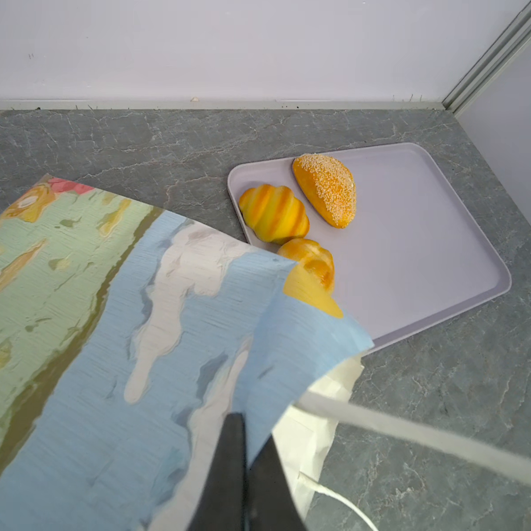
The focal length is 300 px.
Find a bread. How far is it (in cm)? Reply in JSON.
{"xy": [324, 177], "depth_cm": 38.9}
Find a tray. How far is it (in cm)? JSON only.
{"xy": [419, 266], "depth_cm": 42.6}
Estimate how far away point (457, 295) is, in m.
0.42
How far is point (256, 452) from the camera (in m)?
0.07
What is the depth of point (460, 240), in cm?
46.9
